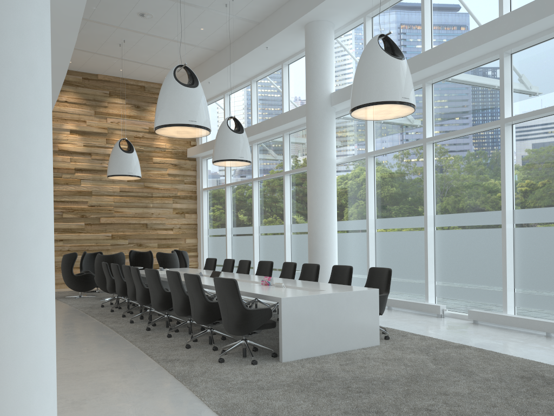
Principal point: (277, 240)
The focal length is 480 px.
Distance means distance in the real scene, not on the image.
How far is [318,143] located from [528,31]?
4.61m

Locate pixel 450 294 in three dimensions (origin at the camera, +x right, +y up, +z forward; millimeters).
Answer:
(3085, -944, 8536)

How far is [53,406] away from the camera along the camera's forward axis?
2967mm

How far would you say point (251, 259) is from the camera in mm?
14517

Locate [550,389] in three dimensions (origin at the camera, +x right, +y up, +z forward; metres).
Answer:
(2.45, -1.33, 4.30)

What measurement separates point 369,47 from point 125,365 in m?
4.99

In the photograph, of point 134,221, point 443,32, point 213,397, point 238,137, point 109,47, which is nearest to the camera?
point 213,397

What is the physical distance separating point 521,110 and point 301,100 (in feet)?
20.2

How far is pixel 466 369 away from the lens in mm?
5006

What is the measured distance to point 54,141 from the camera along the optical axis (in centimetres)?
1453

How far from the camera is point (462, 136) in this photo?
325 inches

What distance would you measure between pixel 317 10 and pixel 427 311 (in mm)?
6482

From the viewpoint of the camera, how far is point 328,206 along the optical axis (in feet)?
34.4

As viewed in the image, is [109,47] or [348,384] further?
[109,47]

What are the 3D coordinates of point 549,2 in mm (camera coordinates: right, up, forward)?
(3599, 3138, 6326)

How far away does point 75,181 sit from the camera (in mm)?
14797

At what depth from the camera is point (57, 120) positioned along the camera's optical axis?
1457 cm

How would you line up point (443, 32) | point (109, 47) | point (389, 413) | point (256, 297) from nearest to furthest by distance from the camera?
point (389, 413)
point (256, 297)
point (443, 32)
point (109, 47)

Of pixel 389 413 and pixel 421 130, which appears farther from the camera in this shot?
pixel 421 130

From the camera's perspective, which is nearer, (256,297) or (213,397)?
(213,397)

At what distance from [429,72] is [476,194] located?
91.6 inches

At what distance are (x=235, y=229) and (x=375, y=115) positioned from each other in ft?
29.9

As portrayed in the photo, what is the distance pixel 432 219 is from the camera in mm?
8816
